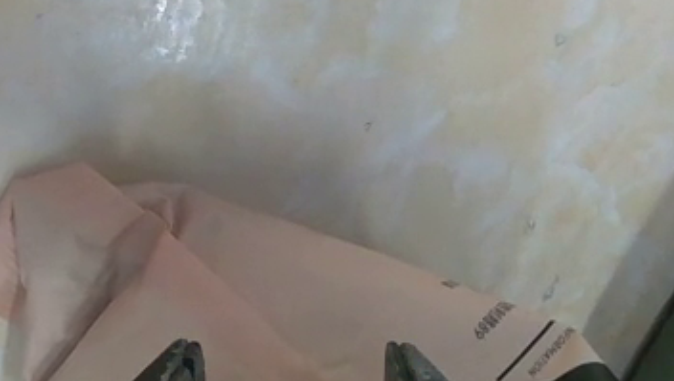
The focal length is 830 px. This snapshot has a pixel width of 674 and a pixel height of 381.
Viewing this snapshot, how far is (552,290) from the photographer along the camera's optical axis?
29.8cm

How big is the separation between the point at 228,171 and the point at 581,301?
0.558 ft

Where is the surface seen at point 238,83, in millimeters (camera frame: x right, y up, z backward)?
(-22, 24, -188)

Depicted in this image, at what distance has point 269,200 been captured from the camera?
0.208 metres

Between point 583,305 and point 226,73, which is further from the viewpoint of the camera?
point 583,305

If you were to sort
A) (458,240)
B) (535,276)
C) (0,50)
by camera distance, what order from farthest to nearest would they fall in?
(535,276) > (458,240) > (0,50)

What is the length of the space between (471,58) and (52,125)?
11.0cm

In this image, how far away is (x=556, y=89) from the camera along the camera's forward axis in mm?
246

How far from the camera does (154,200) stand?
0.606ft

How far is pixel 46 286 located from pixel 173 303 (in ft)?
0.091

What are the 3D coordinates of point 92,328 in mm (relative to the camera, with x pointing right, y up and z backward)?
(-53, -30, -173)

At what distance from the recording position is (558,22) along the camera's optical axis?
0.234 metres

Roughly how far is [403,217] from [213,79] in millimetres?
78

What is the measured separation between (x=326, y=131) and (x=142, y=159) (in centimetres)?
4.8

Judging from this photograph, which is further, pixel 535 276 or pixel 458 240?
pixel 535 276

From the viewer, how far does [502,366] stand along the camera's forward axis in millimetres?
176

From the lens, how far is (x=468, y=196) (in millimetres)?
249

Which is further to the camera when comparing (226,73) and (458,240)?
(458,240)

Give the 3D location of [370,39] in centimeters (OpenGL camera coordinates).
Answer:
(0.8, 3.6, -20.2)

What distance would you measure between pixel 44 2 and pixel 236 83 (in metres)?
0.046

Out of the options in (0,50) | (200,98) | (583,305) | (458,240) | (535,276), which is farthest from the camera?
(583,305)

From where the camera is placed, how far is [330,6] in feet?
0.628

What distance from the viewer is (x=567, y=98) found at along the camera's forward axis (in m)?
0.252
